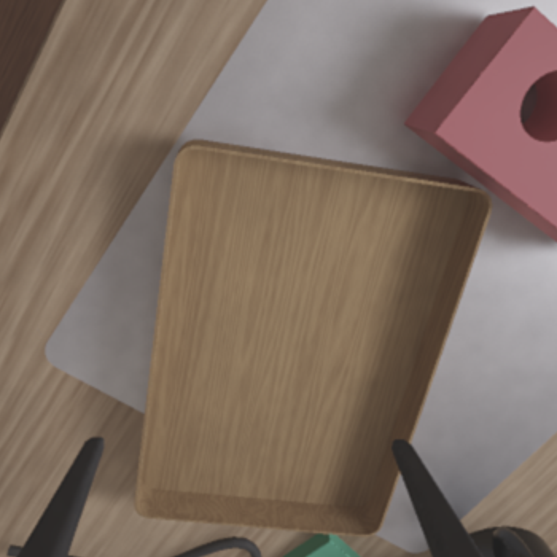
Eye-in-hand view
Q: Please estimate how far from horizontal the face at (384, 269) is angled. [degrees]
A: 0 deg
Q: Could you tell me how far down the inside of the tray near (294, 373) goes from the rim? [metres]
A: 0.021m
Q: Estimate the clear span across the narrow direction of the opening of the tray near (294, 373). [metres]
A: 0.147m
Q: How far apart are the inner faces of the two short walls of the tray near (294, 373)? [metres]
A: 0.216m
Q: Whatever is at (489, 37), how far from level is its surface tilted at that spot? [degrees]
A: 90 deg
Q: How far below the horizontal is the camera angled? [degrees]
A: 66 deg
